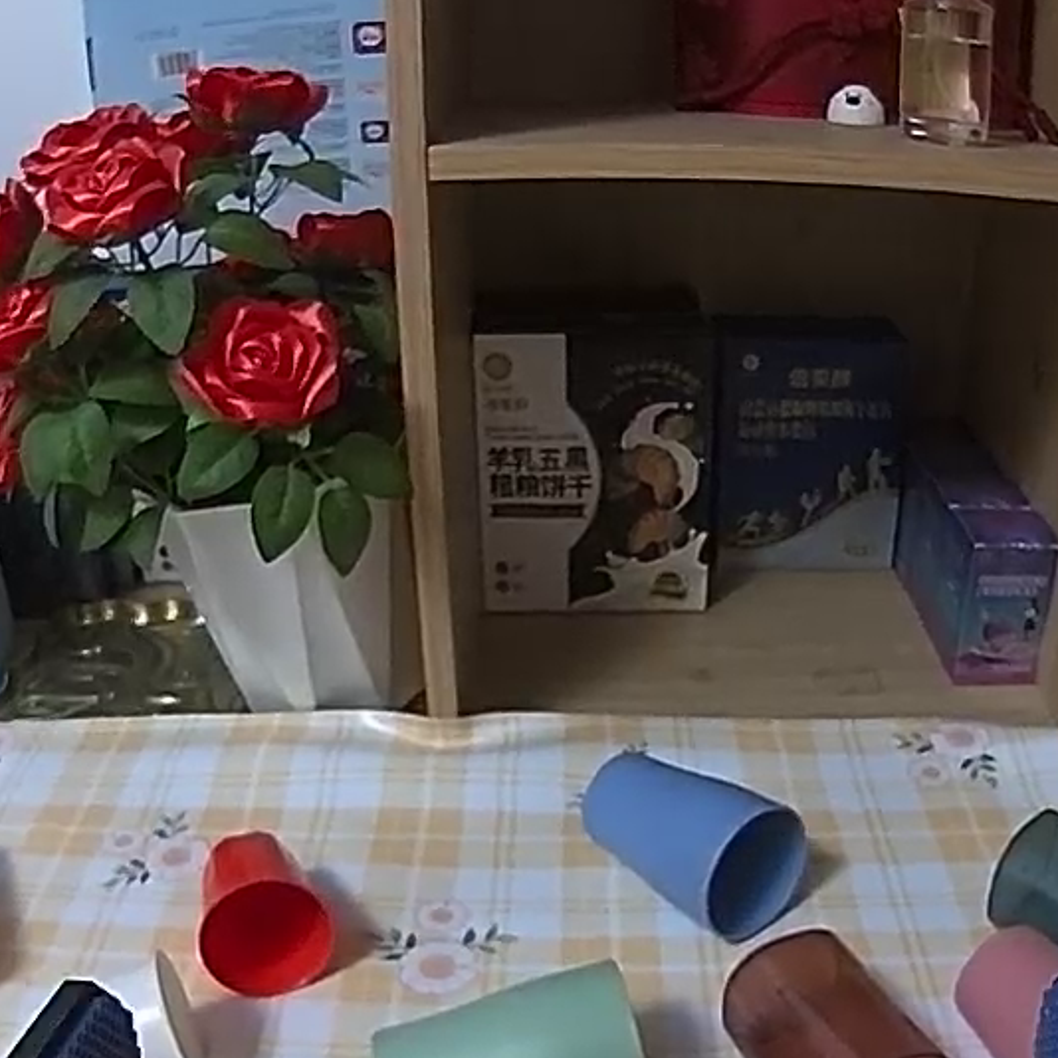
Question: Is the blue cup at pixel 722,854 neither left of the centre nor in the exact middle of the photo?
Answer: yes

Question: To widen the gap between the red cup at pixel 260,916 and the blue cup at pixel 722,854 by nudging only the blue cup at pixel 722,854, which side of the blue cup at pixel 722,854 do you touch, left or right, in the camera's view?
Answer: left

